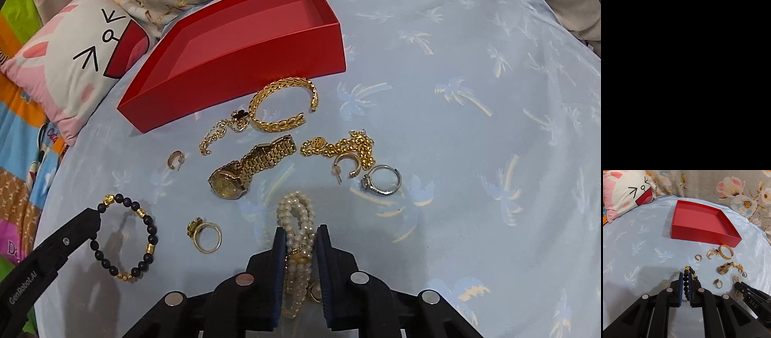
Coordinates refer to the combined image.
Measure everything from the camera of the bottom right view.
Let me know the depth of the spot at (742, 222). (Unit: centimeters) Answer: 40.8 cm.
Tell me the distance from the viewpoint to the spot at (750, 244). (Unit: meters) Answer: 0.319 m.
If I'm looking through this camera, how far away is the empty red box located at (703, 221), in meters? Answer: 0.325 m.
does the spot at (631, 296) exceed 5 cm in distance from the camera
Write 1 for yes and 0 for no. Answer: 1
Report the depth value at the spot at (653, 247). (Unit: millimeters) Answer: 196 mm.
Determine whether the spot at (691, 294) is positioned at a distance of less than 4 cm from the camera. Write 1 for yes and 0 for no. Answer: 0
